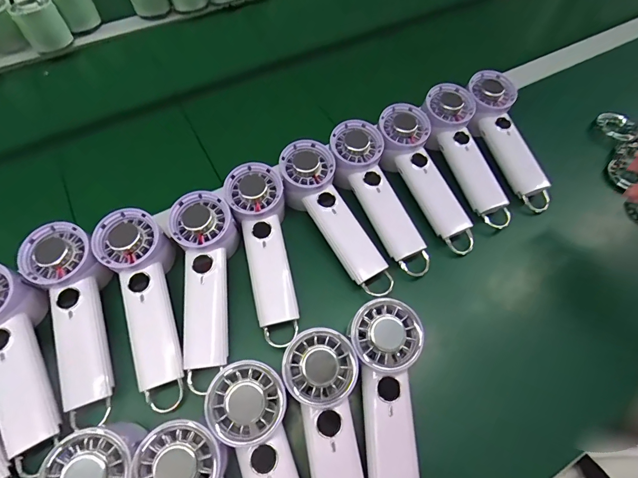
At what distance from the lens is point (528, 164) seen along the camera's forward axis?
0.446m

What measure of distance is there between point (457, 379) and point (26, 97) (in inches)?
32.03

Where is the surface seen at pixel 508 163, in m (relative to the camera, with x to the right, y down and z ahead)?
(0.238, -0.095, 0.457)

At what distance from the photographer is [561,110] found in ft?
2.522

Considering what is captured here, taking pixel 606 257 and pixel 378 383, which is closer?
pixel 378 383

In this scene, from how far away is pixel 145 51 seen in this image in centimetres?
65.8

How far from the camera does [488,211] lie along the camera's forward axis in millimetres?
441

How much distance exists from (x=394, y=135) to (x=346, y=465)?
13.78 inches

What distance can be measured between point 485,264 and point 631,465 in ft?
0.882

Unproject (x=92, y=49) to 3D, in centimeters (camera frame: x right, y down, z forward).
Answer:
(-39.5, -33.1, 63.4)

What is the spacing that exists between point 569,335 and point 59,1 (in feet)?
2.903

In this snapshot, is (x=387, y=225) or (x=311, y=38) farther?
(x=311, y=38)

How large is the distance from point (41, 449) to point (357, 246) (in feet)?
1.115

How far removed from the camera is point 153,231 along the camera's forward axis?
371mm

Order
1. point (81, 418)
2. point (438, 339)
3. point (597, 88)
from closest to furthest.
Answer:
point (81, 418) < point (438, 339) < point (597, 88)

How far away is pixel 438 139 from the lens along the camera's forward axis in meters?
0.471

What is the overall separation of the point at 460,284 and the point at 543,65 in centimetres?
52.6

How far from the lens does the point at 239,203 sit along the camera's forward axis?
39.4 centimetres

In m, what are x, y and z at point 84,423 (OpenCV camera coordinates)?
(-0.206, 0.162, 0.319)

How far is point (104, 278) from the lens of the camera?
1.245ft

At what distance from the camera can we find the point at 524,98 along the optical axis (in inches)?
27.43

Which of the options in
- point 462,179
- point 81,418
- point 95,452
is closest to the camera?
point 95,452

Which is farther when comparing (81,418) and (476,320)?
(476,320)
